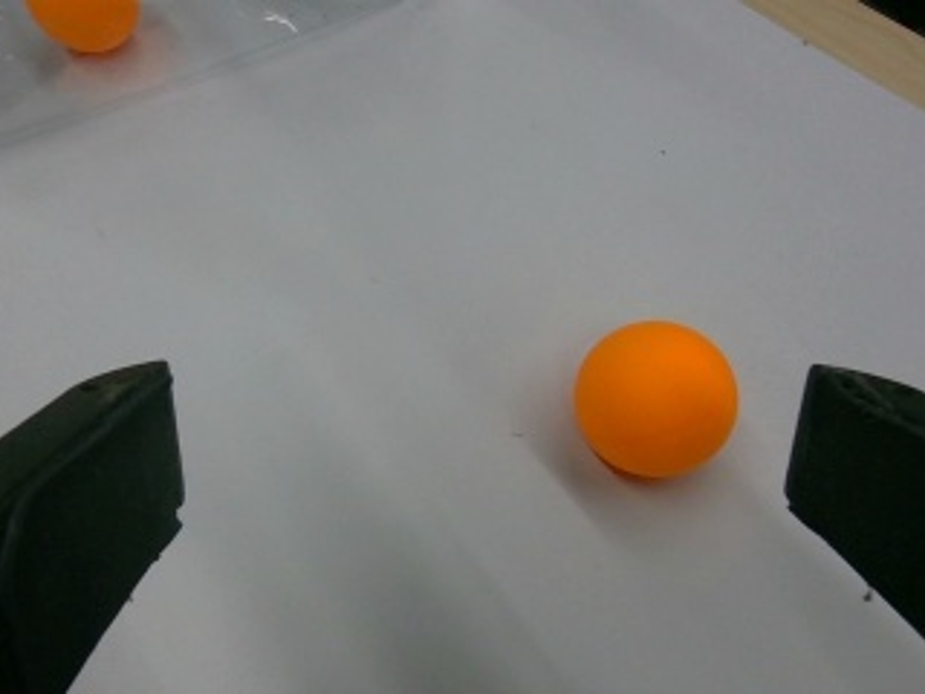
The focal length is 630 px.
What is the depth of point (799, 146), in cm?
24.3
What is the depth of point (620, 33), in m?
0.277
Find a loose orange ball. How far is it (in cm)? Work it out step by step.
Pixel: (660, 394)
Opposite edges: (573, 400), (738, 400)
Span in the image = 738 - 573 = 165 px
Physical span ~ 3.9 cm
Depth = focal length * physical span / span in the image = 630 * 3.9 / 165 = 14.9 cm
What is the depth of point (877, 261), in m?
0.214
